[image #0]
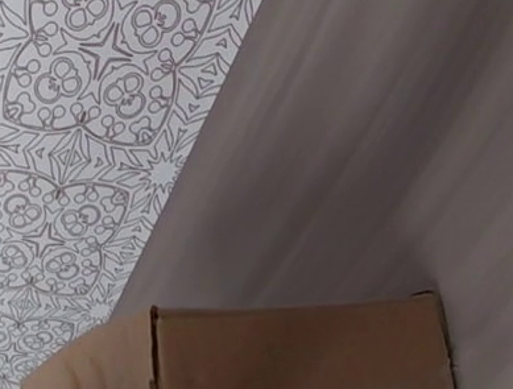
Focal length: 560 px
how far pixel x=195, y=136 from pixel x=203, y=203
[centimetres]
9.0
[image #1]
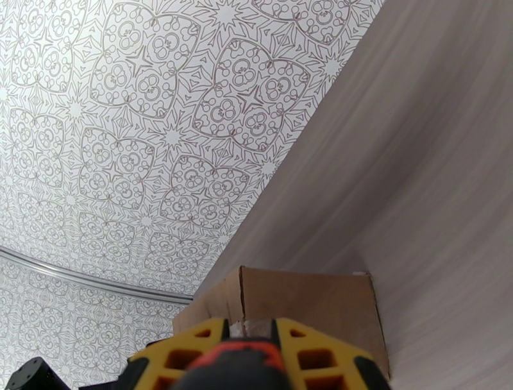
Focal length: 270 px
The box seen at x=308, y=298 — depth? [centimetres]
21.6
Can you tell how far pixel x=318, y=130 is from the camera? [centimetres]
43.3
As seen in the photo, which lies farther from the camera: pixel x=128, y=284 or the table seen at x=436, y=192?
pixel x=128, y=284
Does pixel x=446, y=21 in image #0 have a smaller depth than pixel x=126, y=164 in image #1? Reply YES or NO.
YES
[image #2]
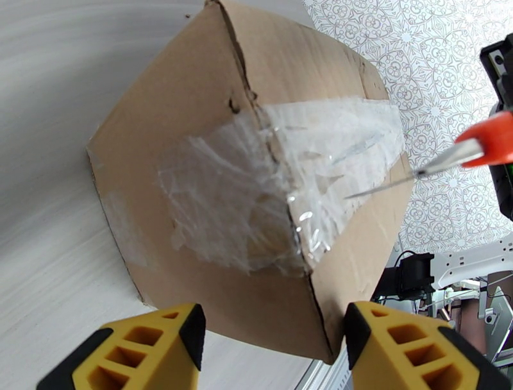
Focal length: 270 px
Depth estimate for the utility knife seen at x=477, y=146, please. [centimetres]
5.3
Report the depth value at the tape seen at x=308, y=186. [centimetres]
8.6
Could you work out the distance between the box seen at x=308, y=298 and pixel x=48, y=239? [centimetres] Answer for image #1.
77.6
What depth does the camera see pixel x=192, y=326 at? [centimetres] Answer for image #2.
7.8
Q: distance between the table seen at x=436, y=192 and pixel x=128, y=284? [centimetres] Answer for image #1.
89.2
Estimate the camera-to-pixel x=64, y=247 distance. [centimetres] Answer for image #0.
61.3
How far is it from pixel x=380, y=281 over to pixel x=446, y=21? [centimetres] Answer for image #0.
15.2
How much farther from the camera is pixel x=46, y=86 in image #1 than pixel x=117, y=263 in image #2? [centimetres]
17.8
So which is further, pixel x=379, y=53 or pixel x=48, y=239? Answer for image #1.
pixel x=48, y=239
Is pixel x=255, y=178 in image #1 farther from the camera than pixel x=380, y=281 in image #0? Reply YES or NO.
YES
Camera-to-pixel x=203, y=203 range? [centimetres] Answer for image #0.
51.5
